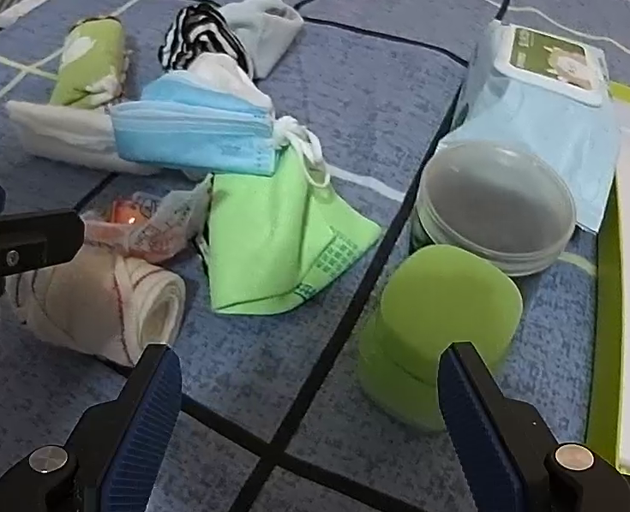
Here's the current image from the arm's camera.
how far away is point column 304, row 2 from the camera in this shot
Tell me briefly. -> Point column 304, row 2 has a depth from the camera of 44.0 centimetres.
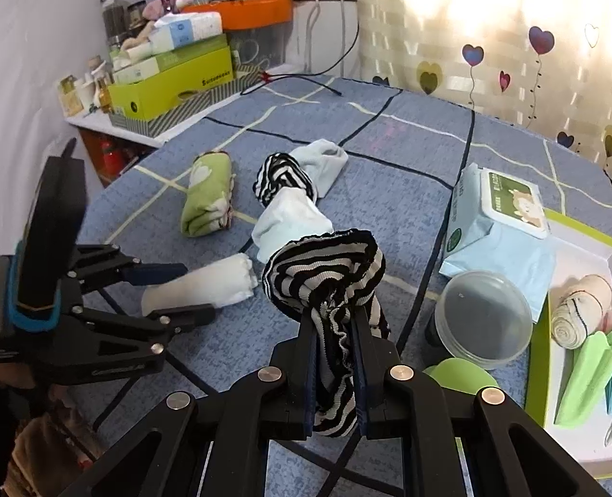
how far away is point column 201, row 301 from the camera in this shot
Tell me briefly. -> Point column 201, row 301 has a depth from the camera of 22.6 centimetres.
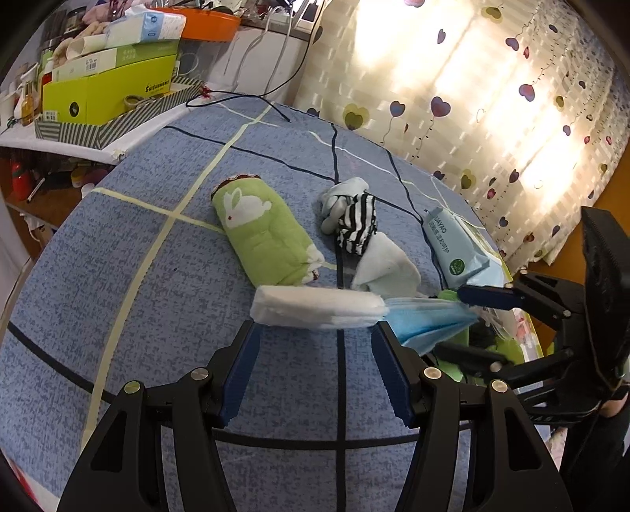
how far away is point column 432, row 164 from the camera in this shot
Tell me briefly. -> Point column 432, row 164 has a depth from the camera of 67.1 centimetres.
